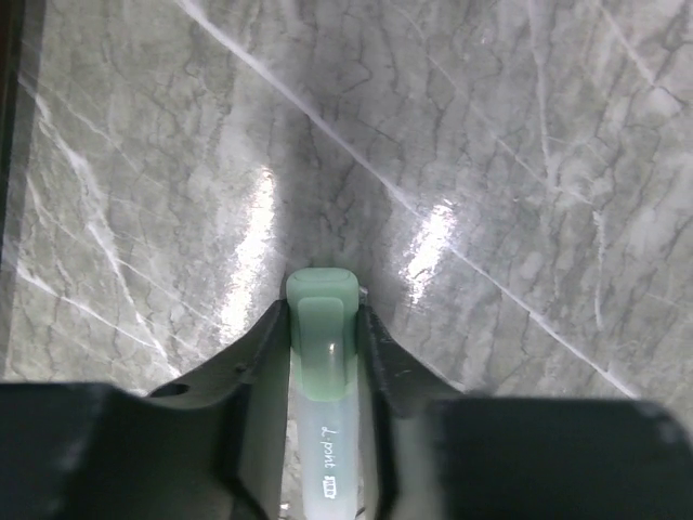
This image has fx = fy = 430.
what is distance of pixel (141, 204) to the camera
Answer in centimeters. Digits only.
13.8
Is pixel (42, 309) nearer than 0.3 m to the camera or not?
Yep
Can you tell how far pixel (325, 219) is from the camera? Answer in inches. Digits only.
5.5
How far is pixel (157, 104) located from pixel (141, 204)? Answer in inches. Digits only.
1.3
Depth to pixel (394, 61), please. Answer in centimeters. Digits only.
12.1
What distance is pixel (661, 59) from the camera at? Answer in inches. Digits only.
4.8
